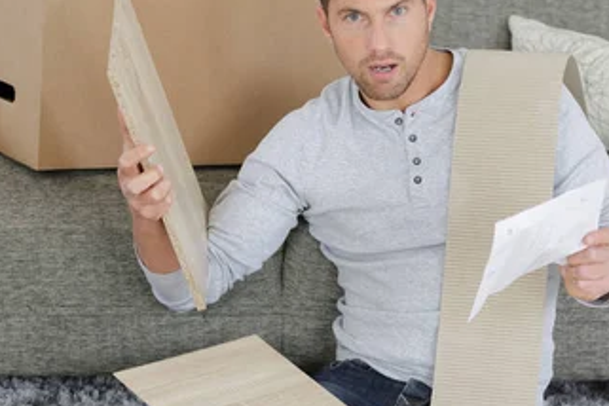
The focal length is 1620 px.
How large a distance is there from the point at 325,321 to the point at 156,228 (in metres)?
0.45

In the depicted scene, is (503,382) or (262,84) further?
(262,84)

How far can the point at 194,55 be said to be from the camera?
104 inches

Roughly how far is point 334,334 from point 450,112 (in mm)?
429

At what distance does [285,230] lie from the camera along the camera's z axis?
2323 millimetres

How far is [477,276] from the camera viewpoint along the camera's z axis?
7.22ft

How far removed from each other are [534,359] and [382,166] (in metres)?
0.34

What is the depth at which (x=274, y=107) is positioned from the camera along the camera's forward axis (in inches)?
107

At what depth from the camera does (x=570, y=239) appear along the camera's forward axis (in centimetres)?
197

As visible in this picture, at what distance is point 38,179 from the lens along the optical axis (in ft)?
8.68

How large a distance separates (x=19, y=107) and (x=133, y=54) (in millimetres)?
657

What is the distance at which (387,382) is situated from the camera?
7.33 feet

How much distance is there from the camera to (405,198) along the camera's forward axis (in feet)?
7.29

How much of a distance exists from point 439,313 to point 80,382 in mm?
750

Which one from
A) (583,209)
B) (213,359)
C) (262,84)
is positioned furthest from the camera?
(262,84)

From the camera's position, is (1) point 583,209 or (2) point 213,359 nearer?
(1) point 583,209

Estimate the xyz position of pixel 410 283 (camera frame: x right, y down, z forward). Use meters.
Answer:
(0.15, 0.11, 2.24)

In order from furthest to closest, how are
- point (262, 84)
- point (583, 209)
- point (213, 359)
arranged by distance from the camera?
1. point (262, 84)
2. point (213, 359)
3. point (583, 209)

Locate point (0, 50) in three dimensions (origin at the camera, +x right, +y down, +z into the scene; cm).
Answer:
(-50, -25, 272)

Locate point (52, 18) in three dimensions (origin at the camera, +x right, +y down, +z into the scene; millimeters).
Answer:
(-396, -290, 2588)

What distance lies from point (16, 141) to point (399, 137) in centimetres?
77

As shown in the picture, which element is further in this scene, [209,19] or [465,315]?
[209,19]

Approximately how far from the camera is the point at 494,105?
7.25ft
